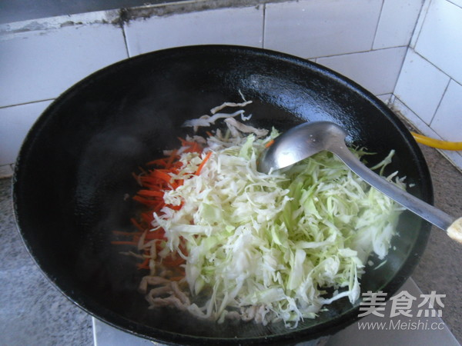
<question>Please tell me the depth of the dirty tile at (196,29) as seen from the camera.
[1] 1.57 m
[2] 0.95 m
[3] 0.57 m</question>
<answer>3</answer>
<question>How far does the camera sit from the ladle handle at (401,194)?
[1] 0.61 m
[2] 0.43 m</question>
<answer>2</answer>
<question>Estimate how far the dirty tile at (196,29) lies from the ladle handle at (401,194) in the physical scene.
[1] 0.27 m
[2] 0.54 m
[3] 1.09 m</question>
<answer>1</answer>
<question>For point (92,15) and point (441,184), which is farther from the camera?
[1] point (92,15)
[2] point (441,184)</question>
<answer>2</answer>
